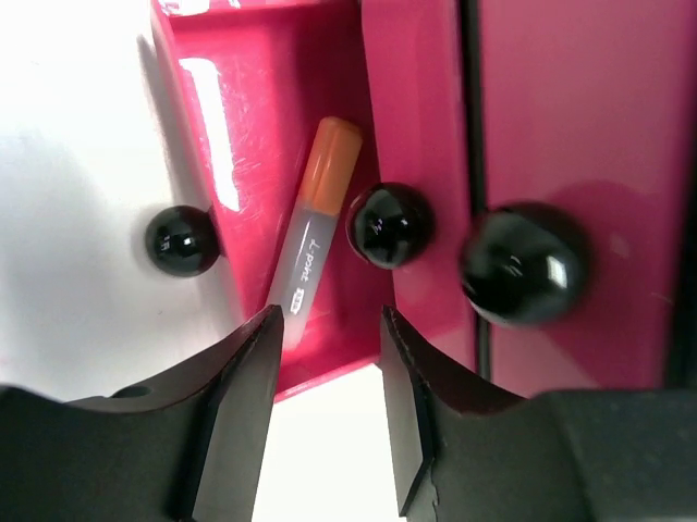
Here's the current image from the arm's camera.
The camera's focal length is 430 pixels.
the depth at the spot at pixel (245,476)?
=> 10 centimeters
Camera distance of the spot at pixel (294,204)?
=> 22 centimeters
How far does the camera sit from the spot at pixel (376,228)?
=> 14 centimeters
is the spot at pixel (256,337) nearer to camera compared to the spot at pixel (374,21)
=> Yes
